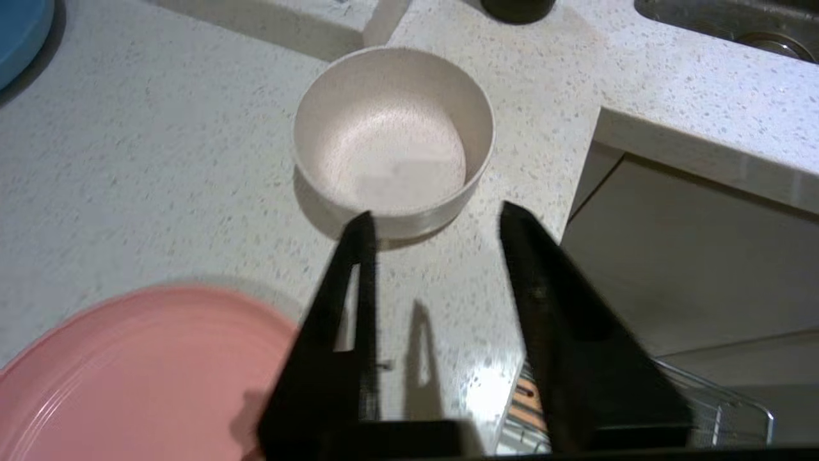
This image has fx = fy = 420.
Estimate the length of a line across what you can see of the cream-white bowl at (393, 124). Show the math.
Real span ≈ 10.9 cm
Edges: (393, 47), (393, 240)
Span in the image = 240 - 47 = 193 px
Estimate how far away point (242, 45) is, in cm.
30.1
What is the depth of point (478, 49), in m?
0.294
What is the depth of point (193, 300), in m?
0.215
